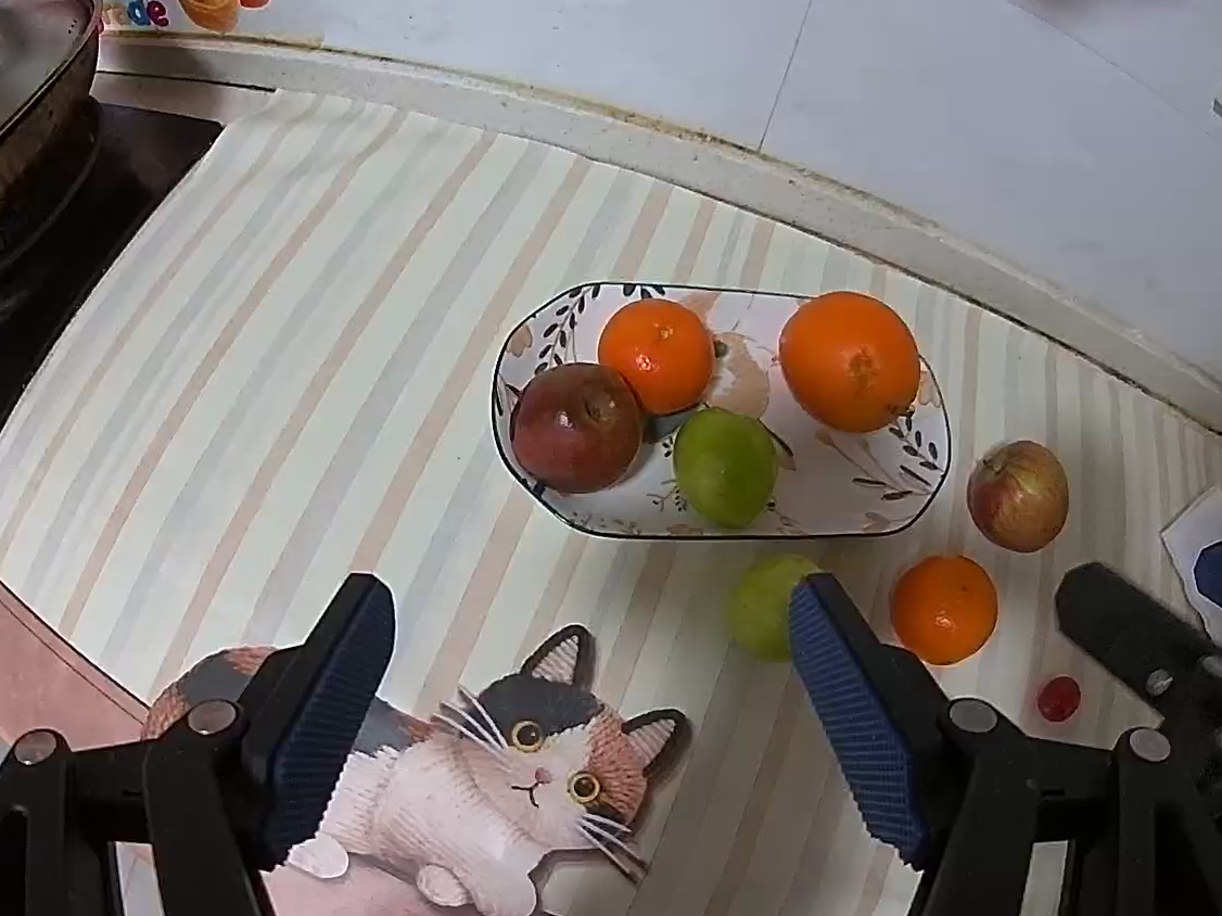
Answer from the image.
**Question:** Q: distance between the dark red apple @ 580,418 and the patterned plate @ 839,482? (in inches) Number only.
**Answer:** 6.6

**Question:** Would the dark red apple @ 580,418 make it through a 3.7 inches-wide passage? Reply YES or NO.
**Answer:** YES.

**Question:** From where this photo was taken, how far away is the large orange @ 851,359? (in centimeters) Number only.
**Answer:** 33.3

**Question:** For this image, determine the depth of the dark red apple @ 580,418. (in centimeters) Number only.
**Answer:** 31.2

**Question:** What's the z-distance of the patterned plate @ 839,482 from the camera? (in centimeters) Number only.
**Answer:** 37.1

